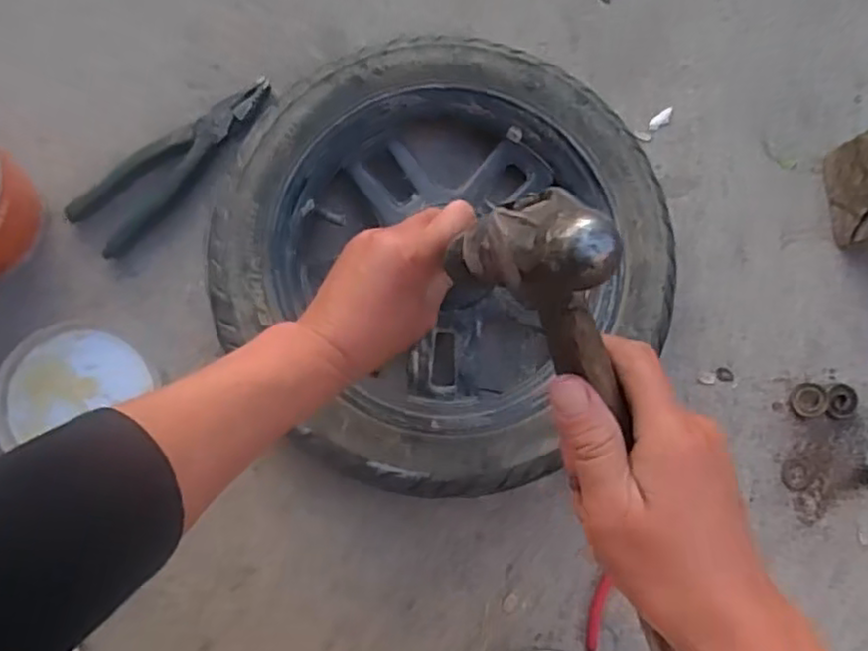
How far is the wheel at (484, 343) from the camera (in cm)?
54.9
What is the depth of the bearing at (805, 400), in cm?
58.3
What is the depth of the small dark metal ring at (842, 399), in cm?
58.9
